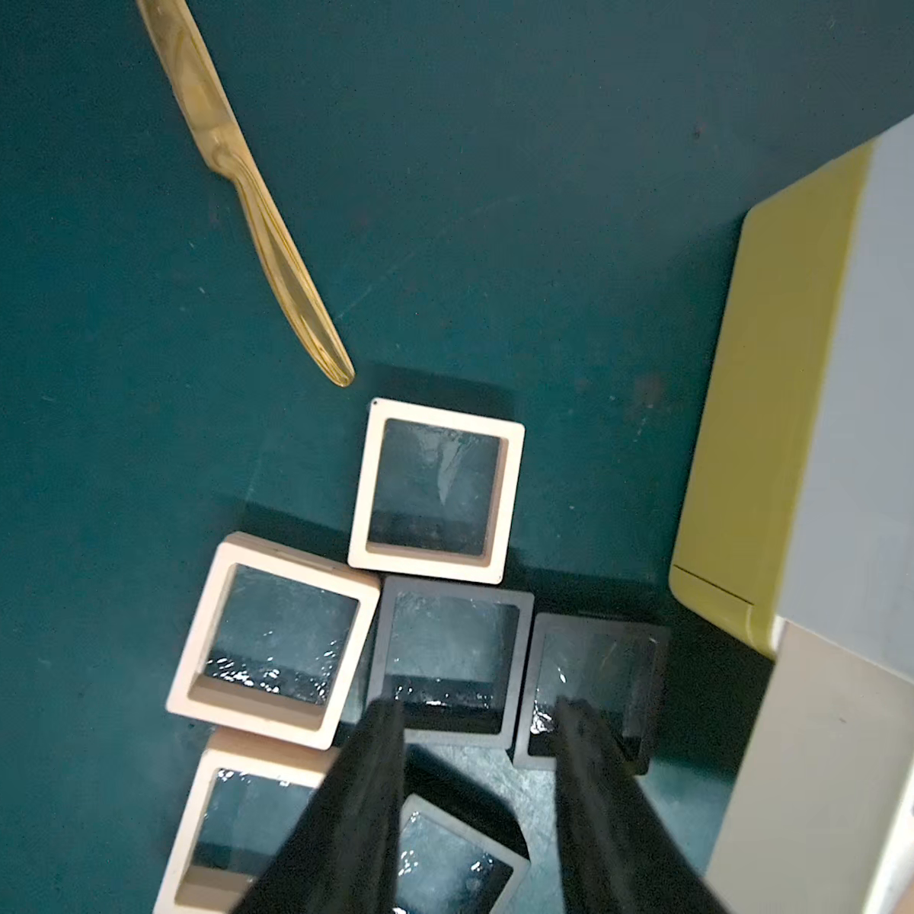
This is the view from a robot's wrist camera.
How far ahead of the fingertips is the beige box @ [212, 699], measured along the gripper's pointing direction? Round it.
Approx. 9 centimetres
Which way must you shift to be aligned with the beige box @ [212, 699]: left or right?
Left
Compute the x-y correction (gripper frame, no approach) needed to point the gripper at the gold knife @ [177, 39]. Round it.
Left by 13 centimetres, up by 13 centimetres
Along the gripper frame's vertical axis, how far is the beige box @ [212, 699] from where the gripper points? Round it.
Down by 10 centimetres
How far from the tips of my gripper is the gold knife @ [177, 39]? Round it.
Approx. 27 centimetres
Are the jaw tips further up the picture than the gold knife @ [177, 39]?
No
